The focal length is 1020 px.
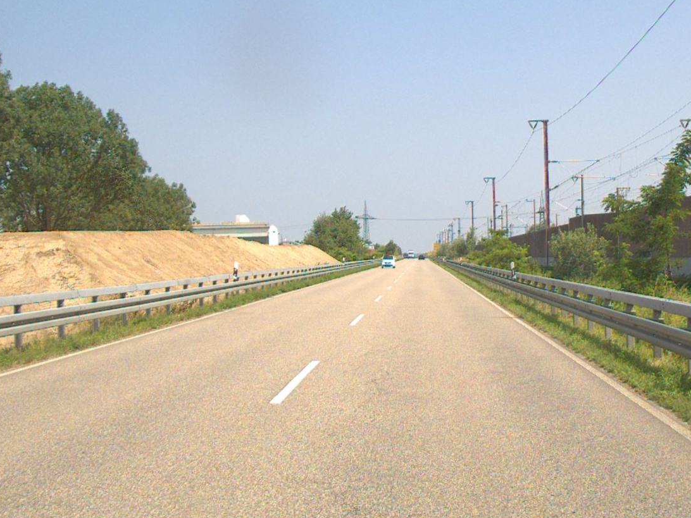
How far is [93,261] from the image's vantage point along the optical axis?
1292 inches

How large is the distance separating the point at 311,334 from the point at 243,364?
211 inches

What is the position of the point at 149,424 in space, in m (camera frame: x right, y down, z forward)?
(-1.77, 1.44, 9.51)

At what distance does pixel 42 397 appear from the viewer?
11.4 m

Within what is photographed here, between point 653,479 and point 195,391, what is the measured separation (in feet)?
19.9

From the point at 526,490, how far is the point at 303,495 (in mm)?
1446

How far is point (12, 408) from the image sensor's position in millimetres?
10663

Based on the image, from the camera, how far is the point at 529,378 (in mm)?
12652

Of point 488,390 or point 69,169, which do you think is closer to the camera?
point 488,390

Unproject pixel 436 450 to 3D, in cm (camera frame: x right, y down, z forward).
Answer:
(72, 146, 813)

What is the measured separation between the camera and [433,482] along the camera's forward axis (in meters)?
6.89

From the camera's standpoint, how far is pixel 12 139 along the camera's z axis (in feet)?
137

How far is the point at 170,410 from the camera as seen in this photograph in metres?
10.3

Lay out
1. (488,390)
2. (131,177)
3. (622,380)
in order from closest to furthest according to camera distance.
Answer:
1. (488,390)
2. (622,380)
3. (131,177)

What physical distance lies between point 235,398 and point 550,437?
3.84 m

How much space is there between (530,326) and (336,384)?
10660 mm

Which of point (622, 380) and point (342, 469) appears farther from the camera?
point (622, 380)

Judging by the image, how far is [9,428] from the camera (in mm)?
9432

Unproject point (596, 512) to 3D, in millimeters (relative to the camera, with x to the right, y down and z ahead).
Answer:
(1518, 1468, 6088)

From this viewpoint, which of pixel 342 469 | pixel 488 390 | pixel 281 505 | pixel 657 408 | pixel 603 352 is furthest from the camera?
pixel 603 352

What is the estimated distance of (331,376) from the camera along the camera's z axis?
13.0 meters

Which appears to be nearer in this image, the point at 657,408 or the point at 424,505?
the point at 424,505

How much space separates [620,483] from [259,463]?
2.64 m
